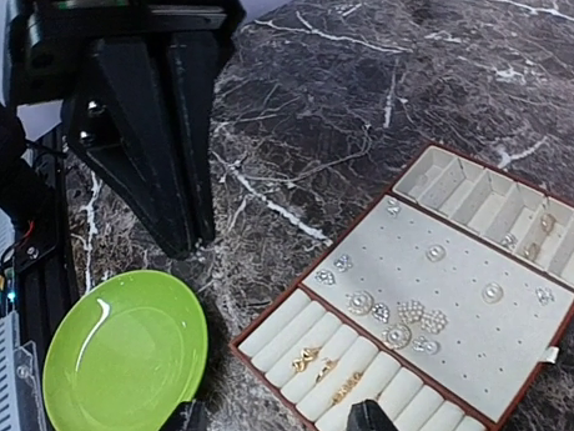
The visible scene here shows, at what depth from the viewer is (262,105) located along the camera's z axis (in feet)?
1.50

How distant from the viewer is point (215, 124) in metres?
0.46

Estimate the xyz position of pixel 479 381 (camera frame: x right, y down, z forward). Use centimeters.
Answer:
(10.1, 8.7, 19.7)

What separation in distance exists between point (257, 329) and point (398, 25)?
0.41 meters

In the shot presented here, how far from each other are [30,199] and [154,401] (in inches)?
11.81

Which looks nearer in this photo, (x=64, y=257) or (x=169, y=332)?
(x=169, y=332)

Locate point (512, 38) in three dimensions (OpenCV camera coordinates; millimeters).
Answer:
(253, -195, 404)

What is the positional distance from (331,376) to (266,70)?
0.39 metres

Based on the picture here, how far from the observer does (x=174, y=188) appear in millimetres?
143

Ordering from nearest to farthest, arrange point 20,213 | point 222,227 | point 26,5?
1. point 26,5
2. point 222,227
3. point 20,213

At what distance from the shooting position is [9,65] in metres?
0.13

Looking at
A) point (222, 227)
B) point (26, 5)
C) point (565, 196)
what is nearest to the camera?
point (26, 5)

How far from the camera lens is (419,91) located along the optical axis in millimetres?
392

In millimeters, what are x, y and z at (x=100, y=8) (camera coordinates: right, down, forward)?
(-65, -72, 128)

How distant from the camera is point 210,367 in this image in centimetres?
27.8

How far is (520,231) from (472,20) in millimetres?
323

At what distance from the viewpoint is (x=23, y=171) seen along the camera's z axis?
0.42 meters

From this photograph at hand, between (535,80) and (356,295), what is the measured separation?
286 millimetres

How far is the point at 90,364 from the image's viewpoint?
300 millimetres

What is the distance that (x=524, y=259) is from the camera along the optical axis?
0.23m

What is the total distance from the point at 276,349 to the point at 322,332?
30 millimetres

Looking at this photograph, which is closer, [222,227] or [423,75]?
[222,227]

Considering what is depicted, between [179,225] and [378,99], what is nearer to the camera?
[179,225]
